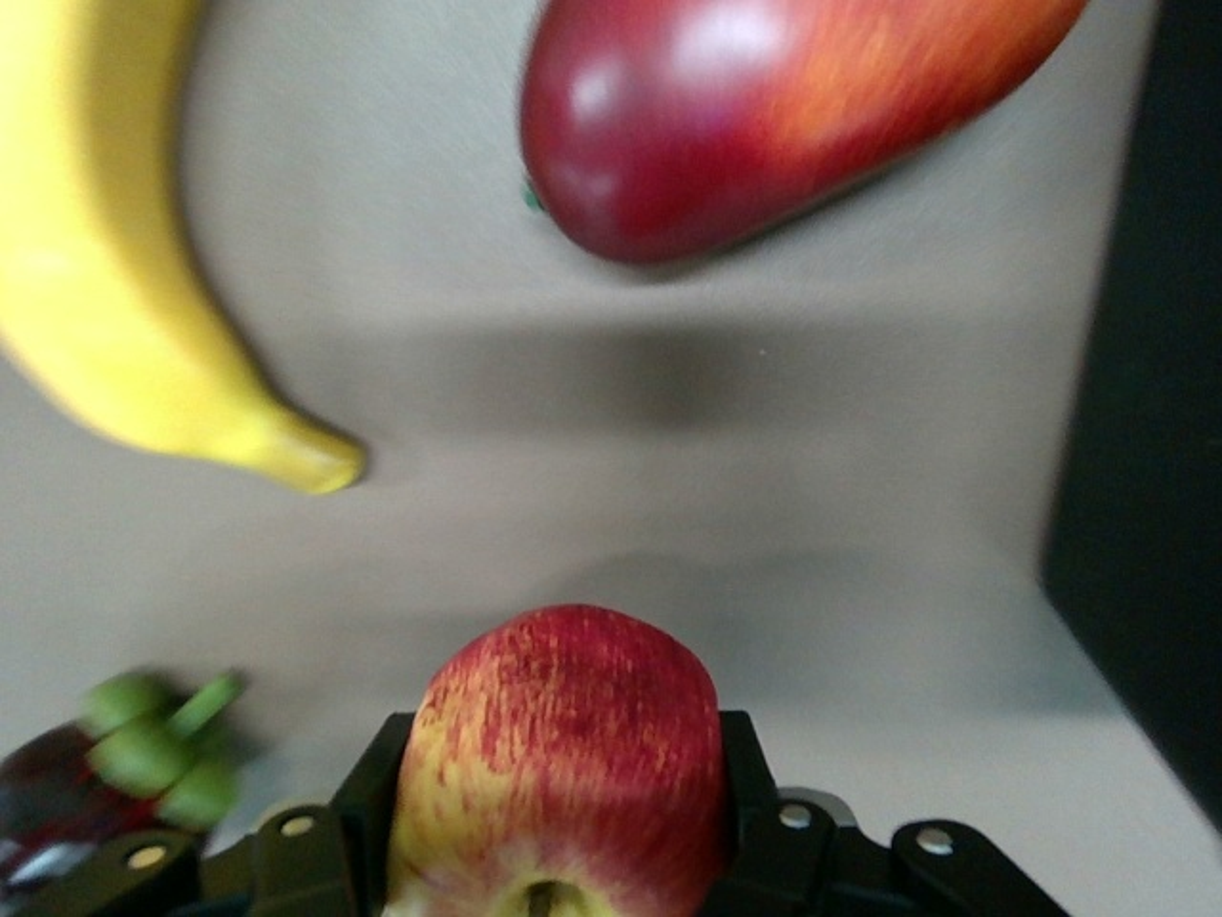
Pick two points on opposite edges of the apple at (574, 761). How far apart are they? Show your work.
Physical span ≈ 5.6 cm
Edges: (403, 761), (722, 761)
Span in the image = 722 - 403 = 319 px
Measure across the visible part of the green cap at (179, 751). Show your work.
Physical span ≈ 3.7 cm
Edges: (160, 709), (213, 824)
Span in the image = sqrt((213 - 160)^2 + (824 - 709)^2) = 127 px
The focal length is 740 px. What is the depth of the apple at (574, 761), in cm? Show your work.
Depth = focal length * physical span / span in the image = 740 * 5.6 / 319 = 13.0 cm
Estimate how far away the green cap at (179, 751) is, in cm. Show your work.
Depth = focal length * physical span / span in the image = 740 * 3.7 / 127 = 21.6 cm
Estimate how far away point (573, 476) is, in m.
0.201
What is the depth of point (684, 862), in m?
0.120
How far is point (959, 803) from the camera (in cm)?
23.6
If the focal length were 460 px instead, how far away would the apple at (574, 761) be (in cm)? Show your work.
Depth = focal length * physical span / span in the image = 460 * 5.6 / 319 = 8.1 cm
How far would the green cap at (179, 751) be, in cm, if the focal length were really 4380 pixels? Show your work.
Depth = focal length * physical span / span in the image = 4380 * 3.7 / 127 = 127.6 cm
